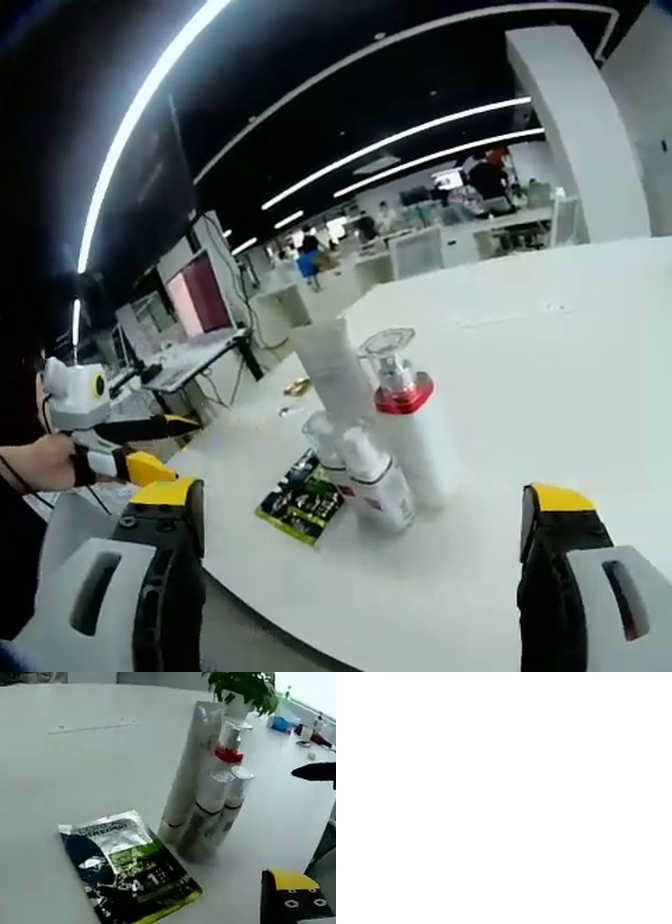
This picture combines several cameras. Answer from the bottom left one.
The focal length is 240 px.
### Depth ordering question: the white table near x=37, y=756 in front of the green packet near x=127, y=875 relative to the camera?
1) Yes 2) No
2)

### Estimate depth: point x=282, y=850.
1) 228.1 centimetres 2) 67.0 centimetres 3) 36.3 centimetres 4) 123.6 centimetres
3)

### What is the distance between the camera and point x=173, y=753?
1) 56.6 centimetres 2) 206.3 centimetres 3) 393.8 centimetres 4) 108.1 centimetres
1)

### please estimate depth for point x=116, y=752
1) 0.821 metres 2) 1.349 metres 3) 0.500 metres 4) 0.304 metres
3)

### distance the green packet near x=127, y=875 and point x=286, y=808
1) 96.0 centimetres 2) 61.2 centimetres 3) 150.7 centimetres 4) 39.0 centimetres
4)

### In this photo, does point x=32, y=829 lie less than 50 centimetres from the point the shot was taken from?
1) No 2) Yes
2)

